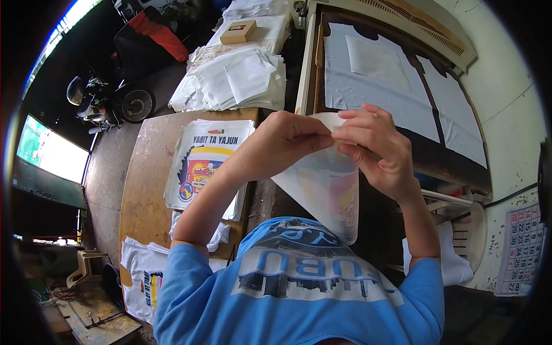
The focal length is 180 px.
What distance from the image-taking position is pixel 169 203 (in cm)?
64.3

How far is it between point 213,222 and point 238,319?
17.4 centimetres

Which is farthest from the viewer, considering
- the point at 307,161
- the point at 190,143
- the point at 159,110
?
the point at 159,110

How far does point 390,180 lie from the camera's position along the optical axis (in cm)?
17.8

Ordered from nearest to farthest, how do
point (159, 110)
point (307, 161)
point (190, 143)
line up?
point (307, 161), point (190, 143), point (159, 110)

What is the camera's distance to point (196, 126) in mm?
726

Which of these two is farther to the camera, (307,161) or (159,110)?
(159,110)

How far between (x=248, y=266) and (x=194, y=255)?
0.089 meters

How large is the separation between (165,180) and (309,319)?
816 millimetres

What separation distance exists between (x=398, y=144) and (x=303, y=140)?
0.107 metres

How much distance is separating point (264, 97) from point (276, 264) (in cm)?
72.8

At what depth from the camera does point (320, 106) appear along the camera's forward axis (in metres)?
0.547

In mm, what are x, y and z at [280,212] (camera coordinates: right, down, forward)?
(-4, 225, 1329)

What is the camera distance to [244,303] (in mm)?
166

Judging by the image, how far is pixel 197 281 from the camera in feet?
0.602

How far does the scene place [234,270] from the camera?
227mm

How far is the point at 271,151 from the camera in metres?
0.182

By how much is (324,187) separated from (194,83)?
96.3 centimetres

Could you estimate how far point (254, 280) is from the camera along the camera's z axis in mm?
203

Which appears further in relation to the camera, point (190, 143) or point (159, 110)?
point (159, 110)

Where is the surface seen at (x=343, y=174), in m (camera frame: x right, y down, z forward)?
(0.086, -0.012, 0.235)

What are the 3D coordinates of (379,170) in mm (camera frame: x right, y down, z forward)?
(117, -14, 185)
